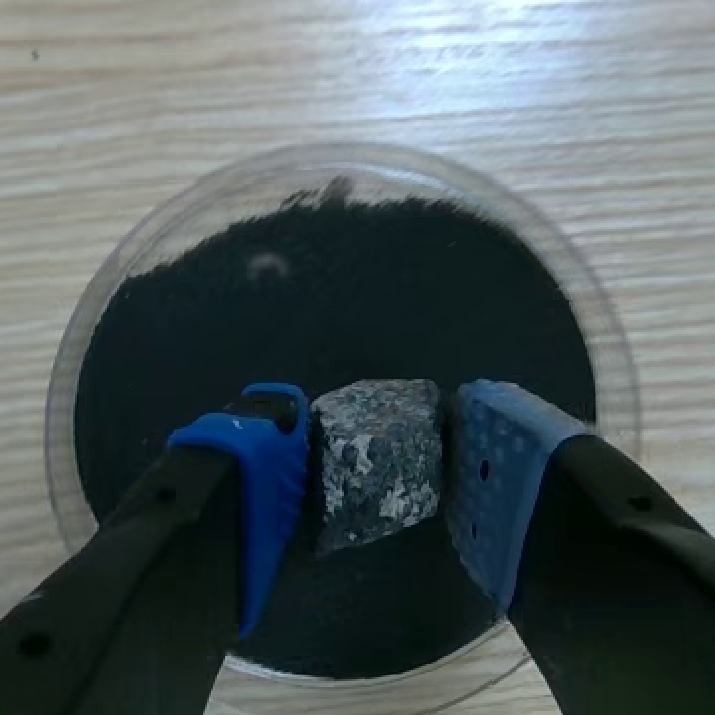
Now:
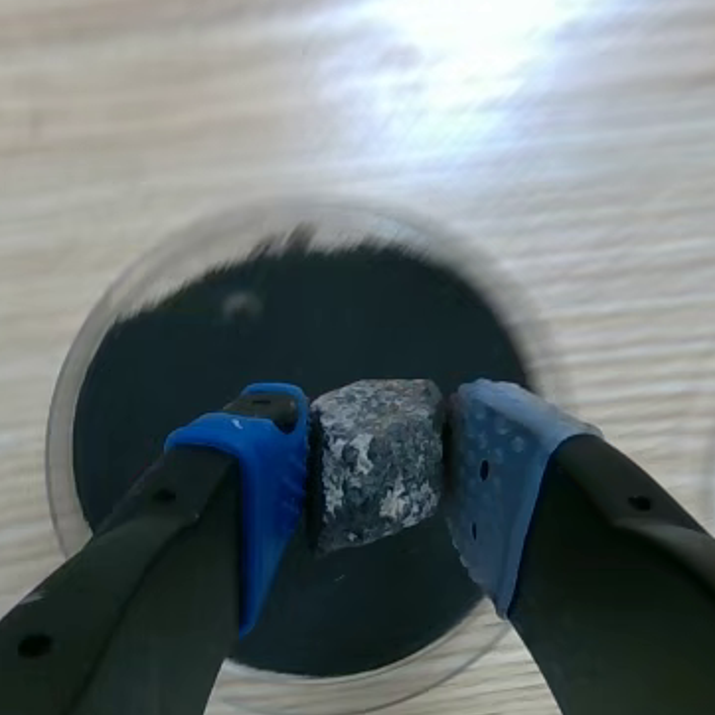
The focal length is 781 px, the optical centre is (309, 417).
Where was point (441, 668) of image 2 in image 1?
[469, 673]
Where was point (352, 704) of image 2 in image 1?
[375, 708]
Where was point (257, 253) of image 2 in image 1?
[288, 208]
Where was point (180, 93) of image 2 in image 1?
[203, 21]
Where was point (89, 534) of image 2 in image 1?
[92, 520]
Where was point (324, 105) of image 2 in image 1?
[367, 38]
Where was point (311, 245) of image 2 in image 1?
[350, 199]
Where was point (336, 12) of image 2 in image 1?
out of view
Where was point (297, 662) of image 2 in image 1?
[317, 663]
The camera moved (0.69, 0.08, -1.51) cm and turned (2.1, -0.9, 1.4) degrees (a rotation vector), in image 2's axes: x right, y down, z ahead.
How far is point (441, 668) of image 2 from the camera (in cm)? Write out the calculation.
In image 1: (469, 673)
Lens distortion: small
Corrected for the turn = (469, 673) rotated by (-2.1, 0.9, -1.4) degrees = (491, 702)
Shift in x = 491 - 441 = 50 px
Pixels from centre = 491 - 309 = 182 px
Depth = (focal length * move right - pixels from centre * move ahead) / shift = (781 * 0.69 - 182 * (-1.51)) / 50 = (538.89 - (-274.82)) / 50 = 813.71 / 50 = 16.3 cm
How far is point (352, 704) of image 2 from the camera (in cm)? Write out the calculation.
In image 1: (375, 708)
Lens distortion: small
Corrected for the turn = (375, 708) rotated by (-2.1, 0.9, -1.4) degrees = (396, 740)
Shift in x = 396 - 352 = 44 px
Pixels from centre = 396 - 309 = 87 px
Depth = (focal length * move right - pixels from centre * move ahead) / shift = (781 * 0.69 - 87 * (-1.51)) / 44 = (538.89 - (-131.37)) / 44 = 670.26 / 44 = 15.2 cm
